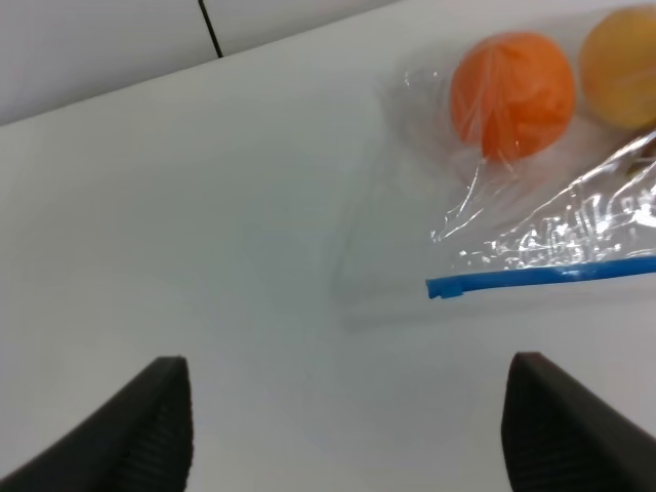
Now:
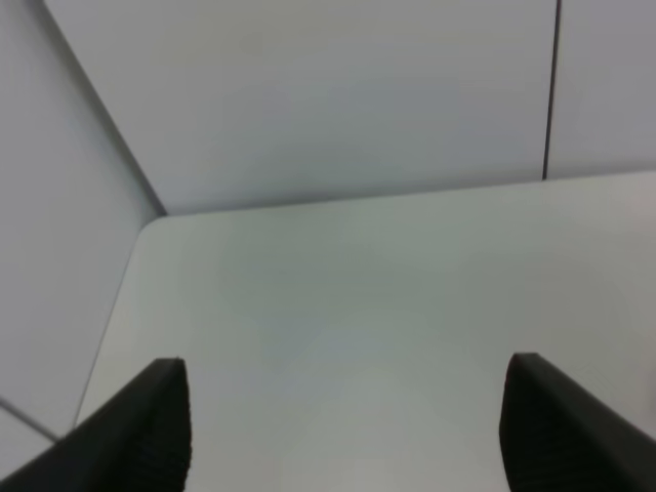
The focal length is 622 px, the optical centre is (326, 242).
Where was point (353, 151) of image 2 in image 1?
out of view
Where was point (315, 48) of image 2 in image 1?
out of view
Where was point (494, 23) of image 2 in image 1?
out of view
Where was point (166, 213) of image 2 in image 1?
out of view
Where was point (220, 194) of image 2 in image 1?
out of view
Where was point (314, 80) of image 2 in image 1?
out of view
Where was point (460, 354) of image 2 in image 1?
[137, 338]
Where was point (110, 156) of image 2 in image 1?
out of view
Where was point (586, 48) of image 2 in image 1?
out of view
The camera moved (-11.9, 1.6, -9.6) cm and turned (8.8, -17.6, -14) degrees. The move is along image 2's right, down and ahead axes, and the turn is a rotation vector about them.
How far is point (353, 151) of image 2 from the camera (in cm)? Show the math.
Same point in image 1: out of view, so can't triangulate
Depth by eye ≈ 62.4 cm
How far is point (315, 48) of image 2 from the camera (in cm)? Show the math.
Same point in image 1: out of view, so can't triangulate
Depth by eye ≈ 53.5 cm
